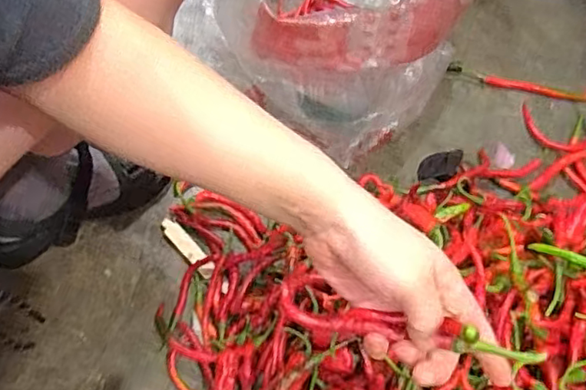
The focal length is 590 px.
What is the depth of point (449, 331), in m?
0.364
